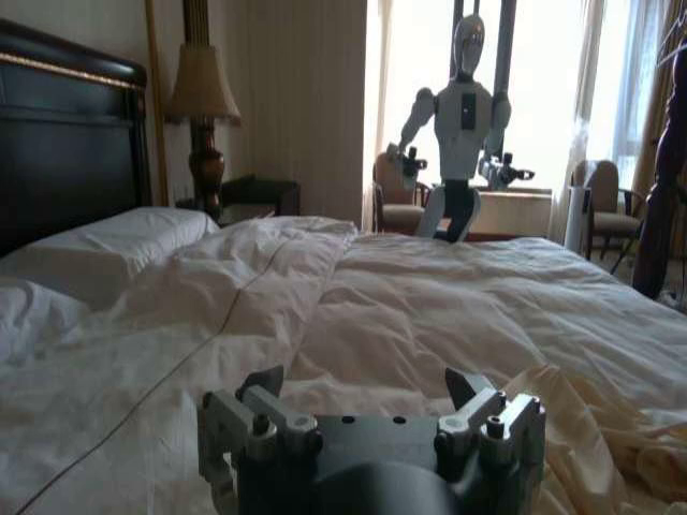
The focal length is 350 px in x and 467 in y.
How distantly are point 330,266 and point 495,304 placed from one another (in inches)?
20.50

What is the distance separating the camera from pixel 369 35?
351.7cm

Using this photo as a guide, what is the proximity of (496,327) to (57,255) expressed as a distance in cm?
126.9

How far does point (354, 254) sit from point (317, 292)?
0.402 m

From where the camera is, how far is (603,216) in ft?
11.798

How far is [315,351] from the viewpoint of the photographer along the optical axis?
768 millimetres

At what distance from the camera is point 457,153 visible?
187.5 centimetres

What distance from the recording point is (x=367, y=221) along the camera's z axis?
3.804 m

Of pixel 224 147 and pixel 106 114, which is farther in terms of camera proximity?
pixel 224 147

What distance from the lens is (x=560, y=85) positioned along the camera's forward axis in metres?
4.339

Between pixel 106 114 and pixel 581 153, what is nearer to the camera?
pixel 106 114

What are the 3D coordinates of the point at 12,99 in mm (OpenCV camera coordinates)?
(-1120, -403, 1153)

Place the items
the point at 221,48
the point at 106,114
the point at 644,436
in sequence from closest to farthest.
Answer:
the point at 644,436
the point at 106,114
the point at 221,48

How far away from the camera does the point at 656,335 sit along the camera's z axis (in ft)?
2.800

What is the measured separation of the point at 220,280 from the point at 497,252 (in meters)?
1.192

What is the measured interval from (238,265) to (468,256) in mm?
941

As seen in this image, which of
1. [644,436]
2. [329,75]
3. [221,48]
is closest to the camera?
[644,436]

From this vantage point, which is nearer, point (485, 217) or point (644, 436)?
point (644, 436)

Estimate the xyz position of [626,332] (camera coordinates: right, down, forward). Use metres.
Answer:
(0.688, 0.132, 0.862)

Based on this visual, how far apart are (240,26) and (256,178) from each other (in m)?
1.043

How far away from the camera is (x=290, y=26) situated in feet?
10.957

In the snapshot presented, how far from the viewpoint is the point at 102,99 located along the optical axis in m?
1.539

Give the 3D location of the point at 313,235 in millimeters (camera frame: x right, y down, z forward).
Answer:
(-147, -81, 1452)
